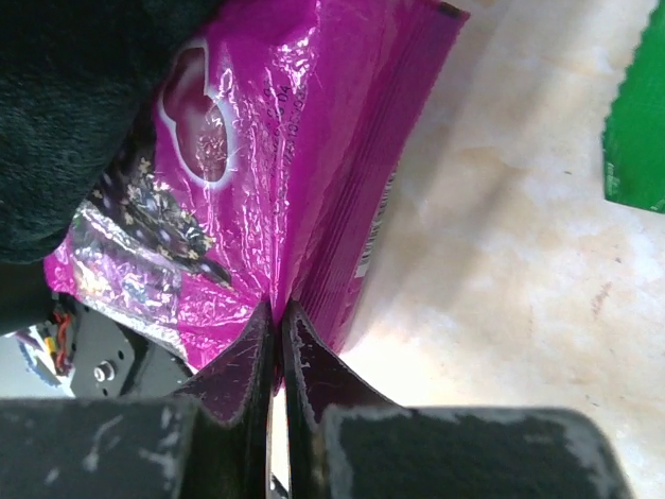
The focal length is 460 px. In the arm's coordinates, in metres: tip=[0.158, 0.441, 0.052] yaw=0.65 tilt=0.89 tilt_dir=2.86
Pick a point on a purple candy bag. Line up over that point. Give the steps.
Purple candy bag: at (268, 149)
Spot straight below the gripper: (339, 285)
Offset right in the picture ≈ 0.014 m (as if seen from straight overhead; perspective puts the point's pixel left of the landing spot)
Offset up in the picture ≈ 0.051 m
Picture right, in the arm's axes = (cos(yaw), sin(yaw)) = (cos(0.65), sin(0.65)) = (0.796, 0.605)
Picture up, in the arm's axes = (-sin(yaw), cos(yaw)) = (-0.605, 0.796)
Move = offset right · picture right + offset up · picture up = 0.014 · (0.796, 0.605) + 0.051 · (-0.605, 0.796) = (-0.020, 0.049) m
Goal = tip + move = (0.158, 0.441) + (-0.020, 0.049) = (0.138, 0.490) m
Length of the move = √((-0.020)² + 0.049²) = 0.053 m
Lined up before the move (within 0.02 m)? 0.053 ≥ 0.02, so no
